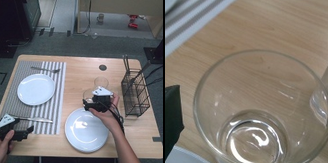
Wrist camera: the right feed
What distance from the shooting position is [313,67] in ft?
0.749

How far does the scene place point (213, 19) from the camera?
27.3cm

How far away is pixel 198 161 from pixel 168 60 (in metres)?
0.135

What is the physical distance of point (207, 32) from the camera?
0.256 meters

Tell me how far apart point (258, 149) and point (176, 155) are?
0.202 feet

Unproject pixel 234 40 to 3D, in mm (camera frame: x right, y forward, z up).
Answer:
(-16, 249, 53)

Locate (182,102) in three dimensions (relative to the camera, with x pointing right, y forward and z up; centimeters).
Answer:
(-6.6, 19.2, -2.2)

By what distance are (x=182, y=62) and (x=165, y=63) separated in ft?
0.063

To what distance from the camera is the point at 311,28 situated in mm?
272

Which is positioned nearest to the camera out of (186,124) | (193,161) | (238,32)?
(193,161)

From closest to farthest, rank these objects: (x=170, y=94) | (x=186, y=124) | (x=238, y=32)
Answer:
(x=170, y=94)
(x=186, y=124)
(x=238, y=32)

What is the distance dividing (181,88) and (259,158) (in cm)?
11.0

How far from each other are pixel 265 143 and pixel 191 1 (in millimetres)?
251

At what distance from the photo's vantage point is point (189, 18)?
0.271 m

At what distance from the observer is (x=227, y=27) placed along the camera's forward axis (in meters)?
0.264

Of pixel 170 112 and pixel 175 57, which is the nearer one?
pixel 170 112

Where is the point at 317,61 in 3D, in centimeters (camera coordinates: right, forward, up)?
(8.7, 23.4, 2.4)

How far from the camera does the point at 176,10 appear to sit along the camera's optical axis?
281 millimetres

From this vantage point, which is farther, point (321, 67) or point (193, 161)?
point (321, 67)

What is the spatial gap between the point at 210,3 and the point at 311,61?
0.180m

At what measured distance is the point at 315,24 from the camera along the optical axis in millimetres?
277

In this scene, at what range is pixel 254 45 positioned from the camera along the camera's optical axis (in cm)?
24.6

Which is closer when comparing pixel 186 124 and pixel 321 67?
pixel 186 124
